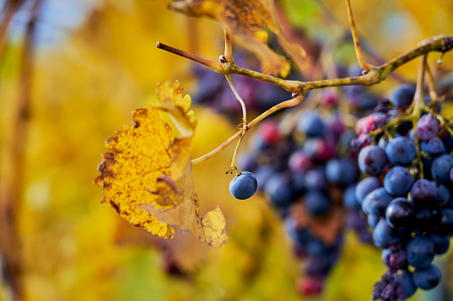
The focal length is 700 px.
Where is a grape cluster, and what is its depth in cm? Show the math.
Pixel: (309, 186)
Edge pixels: (298, 114), (321, 290)
Size in pixels = √((321 - 298)² + (290 - 114)²) = 177 px
Real size ≈ 11.0 cm
Distance from the camera = focal length · real size / size in pixels = 700 · 11.0 / 177 = 43.5 cm
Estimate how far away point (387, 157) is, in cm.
30.5
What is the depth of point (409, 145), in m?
0.299
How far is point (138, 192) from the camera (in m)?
0.278
